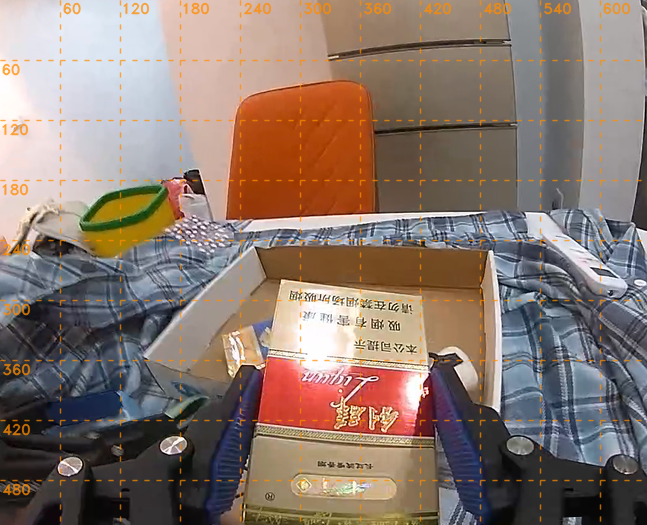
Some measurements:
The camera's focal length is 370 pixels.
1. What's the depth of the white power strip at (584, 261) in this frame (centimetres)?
Approx. 27.4cm.
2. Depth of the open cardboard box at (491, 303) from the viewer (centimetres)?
Approx. 25.1cm.
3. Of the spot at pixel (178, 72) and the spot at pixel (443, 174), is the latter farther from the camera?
Nope.
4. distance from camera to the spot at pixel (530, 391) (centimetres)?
Approx. 20.1cm.
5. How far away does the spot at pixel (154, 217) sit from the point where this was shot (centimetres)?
Approx. 47.6cm.
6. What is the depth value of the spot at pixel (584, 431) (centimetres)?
Approx. 17.5cm.
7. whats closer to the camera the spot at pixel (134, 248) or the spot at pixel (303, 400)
The spot at pixel (303, 400).
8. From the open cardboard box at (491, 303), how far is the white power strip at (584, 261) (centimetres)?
Approx. 11.6cm.
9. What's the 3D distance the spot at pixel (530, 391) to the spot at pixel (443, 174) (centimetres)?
Approx. 94.2cm.
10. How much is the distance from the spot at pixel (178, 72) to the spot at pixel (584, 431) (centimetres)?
Approx. 196.6cm.
